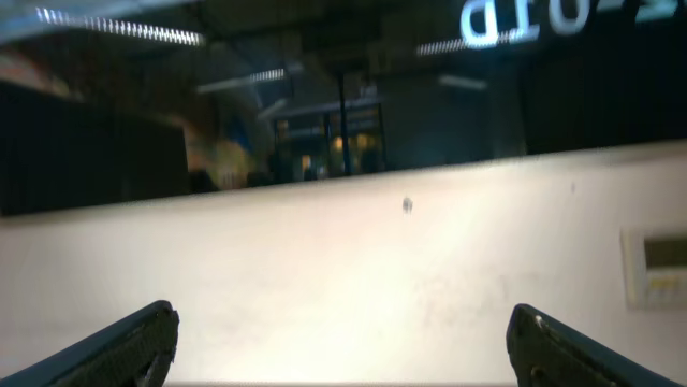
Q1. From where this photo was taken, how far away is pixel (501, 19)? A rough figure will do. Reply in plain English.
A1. Depth: 24 inches.

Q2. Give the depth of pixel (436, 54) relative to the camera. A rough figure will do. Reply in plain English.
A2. It's about 25 inches away.

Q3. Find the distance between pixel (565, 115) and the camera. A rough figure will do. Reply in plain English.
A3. Pixel (565, 115) sits about 23 inches away.

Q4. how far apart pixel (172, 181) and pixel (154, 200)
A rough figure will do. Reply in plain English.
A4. Just about 2 inches.

